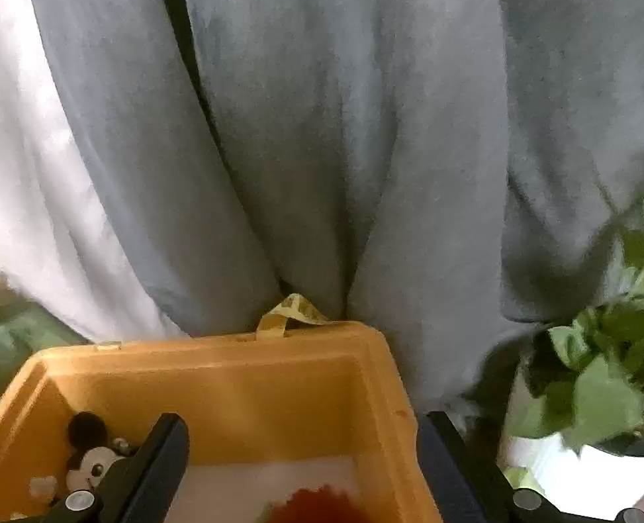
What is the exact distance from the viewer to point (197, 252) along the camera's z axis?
0.272 metres

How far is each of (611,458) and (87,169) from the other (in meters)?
0.438

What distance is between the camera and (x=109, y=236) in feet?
1.109

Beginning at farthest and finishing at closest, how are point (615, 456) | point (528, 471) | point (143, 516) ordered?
point (528, 471) > point (615, 456) > point (143, 516)

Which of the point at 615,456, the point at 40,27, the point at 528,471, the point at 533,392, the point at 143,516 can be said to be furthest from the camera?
the point at 40,27

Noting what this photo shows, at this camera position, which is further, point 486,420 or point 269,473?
point 486,420

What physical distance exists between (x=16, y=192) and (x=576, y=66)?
418mm

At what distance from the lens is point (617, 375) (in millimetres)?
157

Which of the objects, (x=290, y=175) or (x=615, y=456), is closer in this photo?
(x=615, y=456)

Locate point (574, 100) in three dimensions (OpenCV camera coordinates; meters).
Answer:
(0.178, -0.119, 0.234)

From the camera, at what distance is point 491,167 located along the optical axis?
224 millimetres

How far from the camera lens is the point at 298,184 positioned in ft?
0.882

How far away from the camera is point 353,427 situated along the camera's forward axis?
1.032 ft

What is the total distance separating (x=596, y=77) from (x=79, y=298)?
0.427 metres

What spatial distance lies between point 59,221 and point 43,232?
2.1 cm

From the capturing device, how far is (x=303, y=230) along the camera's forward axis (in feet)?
0.942

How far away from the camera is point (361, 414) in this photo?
28.1 cm

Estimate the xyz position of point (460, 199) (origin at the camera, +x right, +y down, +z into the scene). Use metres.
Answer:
(0.080, -0.037, 0.227)

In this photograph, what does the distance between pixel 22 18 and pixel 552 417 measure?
0.474m

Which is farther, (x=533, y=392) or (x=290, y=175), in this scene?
(x=290, y=175)

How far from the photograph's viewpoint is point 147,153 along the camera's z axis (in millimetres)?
228

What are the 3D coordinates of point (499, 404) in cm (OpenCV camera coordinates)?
(17.6, 13.5, 35.6)

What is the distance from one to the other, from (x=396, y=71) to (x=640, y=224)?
190 mm
